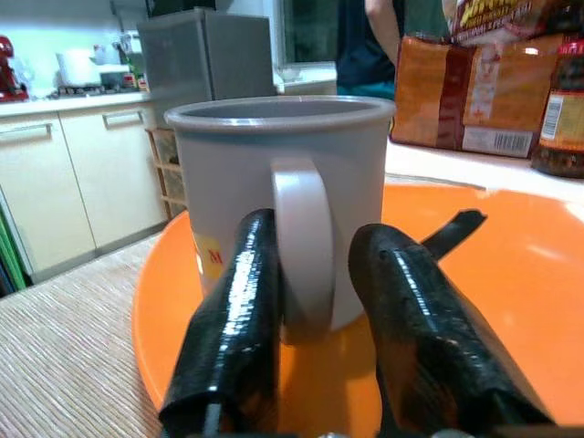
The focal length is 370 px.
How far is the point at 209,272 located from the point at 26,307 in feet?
0.317

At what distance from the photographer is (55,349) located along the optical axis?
145mm

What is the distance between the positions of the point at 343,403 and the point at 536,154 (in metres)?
0.340

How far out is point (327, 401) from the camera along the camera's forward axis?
11.0 centimetres

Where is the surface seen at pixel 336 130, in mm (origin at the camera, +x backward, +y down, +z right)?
(-109, -26, 14)

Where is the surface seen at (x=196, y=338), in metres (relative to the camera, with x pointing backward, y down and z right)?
(-0.063, 0.021, -0.016)

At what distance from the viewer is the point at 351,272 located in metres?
0.096

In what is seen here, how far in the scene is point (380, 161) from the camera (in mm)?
135

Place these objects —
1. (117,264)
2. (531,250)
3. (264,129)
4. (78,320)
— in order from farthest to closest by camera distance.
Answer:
(117,264) → (531,250) → (78,320) → (264,129)

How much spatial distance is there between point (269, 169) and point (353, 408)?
74 millimetres

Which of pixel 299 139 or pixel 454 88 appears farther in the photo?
pixel 454 88

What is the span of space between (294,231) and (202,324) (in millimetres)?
30

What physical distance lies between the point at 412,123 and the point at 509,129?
10.7 cm

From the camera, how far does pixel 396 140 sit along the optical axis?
0.472m

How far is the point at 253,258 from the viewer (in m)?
0.076

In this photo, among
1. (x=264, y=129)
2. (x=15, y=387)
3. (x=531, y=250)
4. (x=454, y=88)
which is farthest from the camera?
(x=454, y=88)

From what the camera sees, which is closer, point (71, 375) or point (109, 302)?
point (71, 375)

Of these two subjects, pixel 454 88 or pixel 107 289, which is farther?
pixel 454 88

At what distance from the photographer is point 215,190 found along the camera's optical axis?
0.401ft

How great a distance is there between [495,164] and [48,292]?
391mm

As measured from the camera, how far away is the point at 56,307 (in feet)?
0.559

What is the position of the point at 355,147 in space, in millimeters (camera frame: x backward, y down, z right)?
(-118, -22, 21)

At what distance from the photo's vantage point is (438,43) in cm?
40.7
